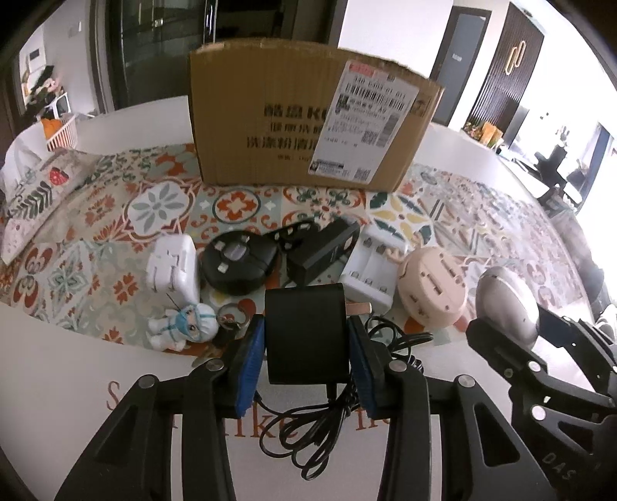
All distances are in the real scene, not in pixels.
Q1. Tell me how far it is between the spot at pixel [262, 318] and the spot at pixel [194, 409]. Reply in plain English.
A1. The distance from the spot at pixel [262, 318] to the spot at pixel [194, 409] is 2.6 inches.

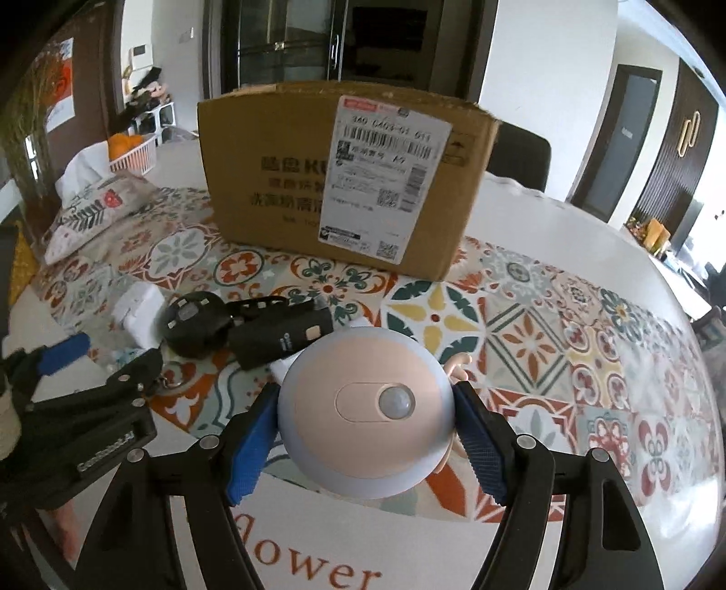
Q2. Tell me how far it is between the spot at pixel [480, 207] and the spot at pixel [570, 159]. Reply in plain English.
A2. The distance from the spot at pixel [480, 207] to the spot at pixel [570, 159] is 48.7 inches.

